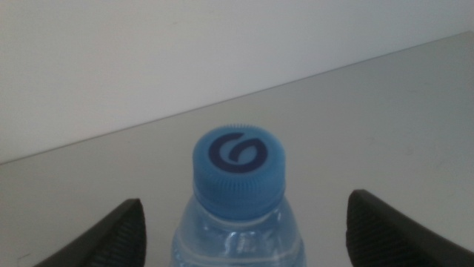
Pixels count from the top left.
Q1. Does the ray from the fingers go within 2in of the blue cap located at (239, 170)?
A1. no

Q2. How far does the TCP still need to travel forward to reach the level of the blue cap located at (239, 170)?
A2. roughly 7.9in

